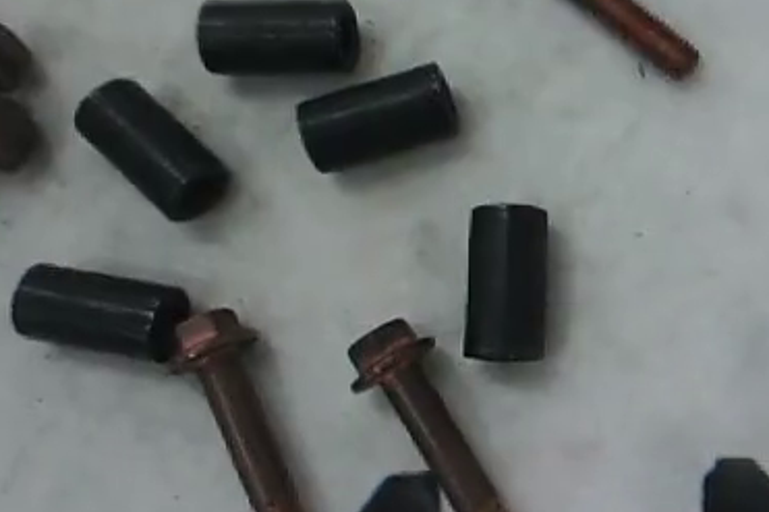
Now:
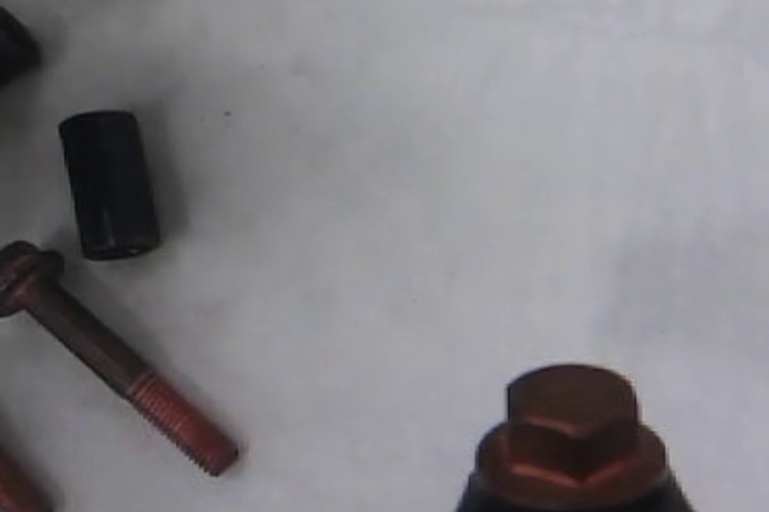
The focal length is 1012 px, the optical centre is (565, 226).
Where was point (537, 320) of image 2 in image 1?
out of view
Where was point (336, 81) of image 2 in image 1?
[768, 232]
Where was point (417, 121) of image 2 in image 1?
out of view
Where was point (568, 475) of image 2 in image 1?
moved
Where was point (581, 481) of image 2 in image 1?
moved
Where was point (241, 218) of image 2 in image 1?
[629, 354]
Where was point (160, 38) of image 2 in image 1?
[588, 137]
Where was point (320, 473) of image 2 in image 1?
out of view
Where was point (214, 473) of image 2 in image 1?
out of view
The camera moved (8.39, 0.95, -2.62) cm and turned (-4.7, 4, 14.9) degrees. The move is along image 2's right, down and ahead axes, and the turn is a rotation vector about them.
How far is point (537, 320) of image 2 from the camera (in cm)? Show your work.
Same point in image 1: out of view, so can't triangulate
Estimated depth ≈ 24.8 cm
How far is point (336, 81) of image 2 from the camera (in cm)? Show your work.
Same point in image 1: (768, 232)
Lens distortion: small
With the camera's turn undone = (768, 232) rotated by (4.7, -4, -14.9) degrees = (681, 107)
Shift in x = 681 − 336 = 345 px
Pixels from centre = 681 − 565 = 116 px
Depth = (focal length × move right − pixels from centre × move ahead) / shift = (1012 × 8.39 − 116 × (-2.62)) / 345 = (8490.68 − (-303.92)) / 345 = 8794.6 / 345 = 25.5 cm
